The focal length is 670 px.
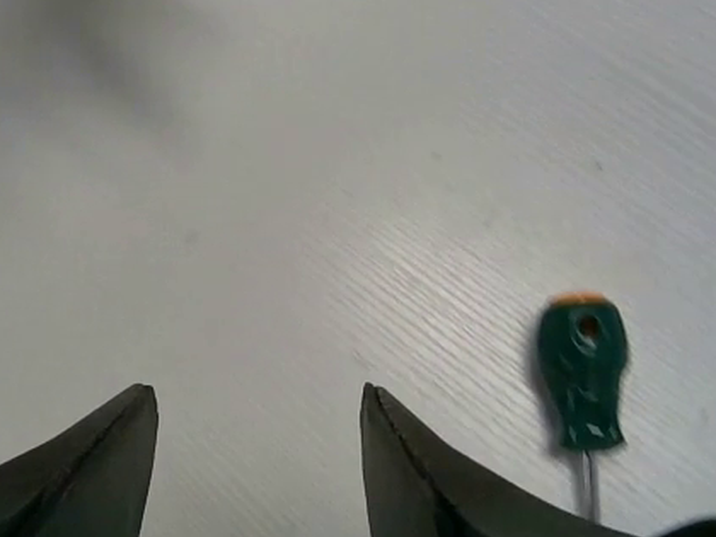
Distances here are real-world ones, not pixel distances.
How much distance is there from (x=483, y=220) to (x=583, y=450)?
0.109 metres

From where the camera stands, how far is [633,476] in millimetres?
272

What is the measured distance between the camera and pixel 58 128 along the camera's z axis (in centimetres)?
35.4

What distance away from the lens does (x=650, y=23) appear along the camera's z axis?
1.084ft

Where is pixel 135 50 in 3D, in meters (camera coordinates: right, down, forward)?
(-0.121, -0.119, 0.363)

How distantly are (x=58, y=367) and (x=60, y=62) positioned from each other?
0.173 metres

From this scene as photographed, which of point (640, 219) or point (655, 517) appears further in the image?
point (640, 219)

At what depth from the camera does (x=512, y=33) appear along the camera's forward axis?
1.107 feet

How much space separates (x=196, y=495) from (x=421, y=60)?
0.232 meters

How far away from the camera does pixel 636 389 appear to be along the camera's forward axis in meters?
0.282

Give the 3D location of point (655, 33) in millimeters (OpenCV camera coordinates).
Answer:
(134, -106, 329)

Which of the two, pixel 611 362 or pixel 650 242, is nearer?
pixel 611 362

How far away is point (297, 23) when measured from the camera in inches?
13.95

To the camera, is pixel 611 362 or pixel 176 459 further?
pixel 176 459

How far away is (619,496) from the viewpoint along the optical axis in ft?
0.886

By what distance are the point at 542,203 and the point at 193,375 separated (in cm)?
17.7

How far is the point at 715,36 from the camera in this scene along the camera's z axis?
1.065ft

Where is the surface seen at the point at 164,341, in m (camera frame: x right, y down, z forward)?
(-0.093, 0.035, 0.311)

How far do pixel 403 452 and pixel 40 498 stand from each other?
5.3 centimetres

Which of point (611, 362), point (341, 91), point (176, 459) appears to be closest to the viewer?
point (611, 362)

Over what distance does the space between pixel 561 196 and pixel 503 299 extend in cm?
5.3

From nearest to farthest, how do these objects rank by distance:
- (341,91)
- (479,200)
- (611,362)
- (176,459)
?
(611,362)
(176,459)
(479,200)
(341,91)

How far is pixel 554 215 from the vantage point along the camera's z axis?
1.010ft
